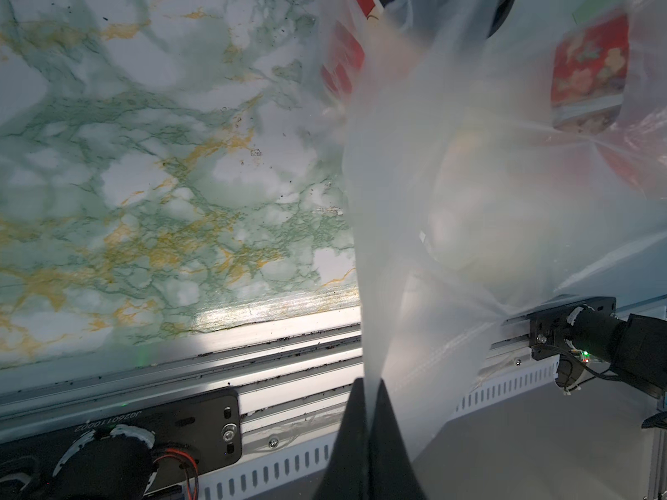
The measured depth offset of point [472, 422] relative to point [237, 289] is 12.3 centimeters.
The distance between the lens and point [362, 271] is 31.9 centimeters.
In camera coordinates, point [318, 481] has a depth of 34.6 centimeters.
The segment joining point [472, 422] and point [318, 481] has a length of 23.5 centimeters.
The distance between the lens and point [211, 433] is 29.6 centimeters.
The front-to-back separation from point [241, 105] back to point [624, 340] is 7.5 centimeters.
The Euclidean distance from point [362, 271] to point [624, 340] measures 36.2 centimeters.
